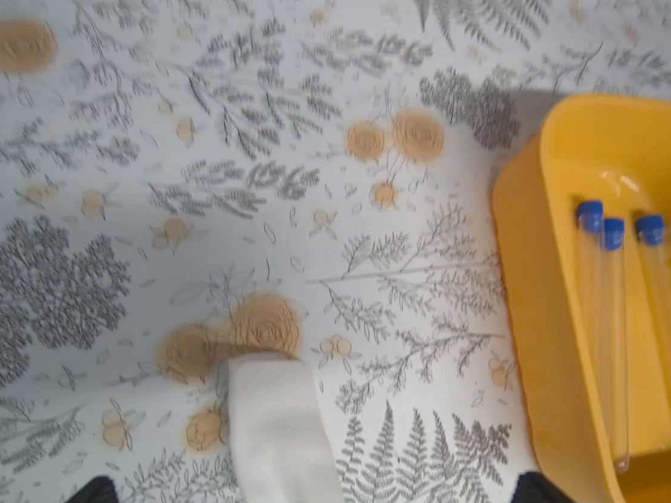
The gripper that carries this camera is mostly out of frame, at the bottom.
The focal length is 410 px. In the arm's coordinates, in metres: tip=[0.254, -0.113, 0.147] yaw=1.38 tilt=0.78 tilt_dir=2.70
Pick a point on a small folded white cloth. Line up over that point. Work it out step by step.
Small folded white cloth: at (281, 440)
Where the gripper would land: (254, 433)
Error right in the image ≈ 0.015 m
Error up in the image ≈ -0.004 m
Image right, in the arm's axes = (cos(yaw), sin(yaw)) = (cos(1.38), sin(1.38)) = (0.190, 0.982)
Image up, in the arm's axes = (-sin(yaw), cos(yaw)) = (-0.982, 0.190)
Move = error right * image right + error up * image up = 0.015 * (0.190, 0.982) + (-0.004) * (-0.982, 0.190) = (0.007, 0.014) m
Goal = tip + move = (0.254, -0.113) + (0.007, 0.014) = (0.261, -0.099) m
Length of the move = sqrt(0.007^2 + 0.014^2) = 0.016 m
Lined up already (within 0.02 m)? 0.016 < 0.02, so yes
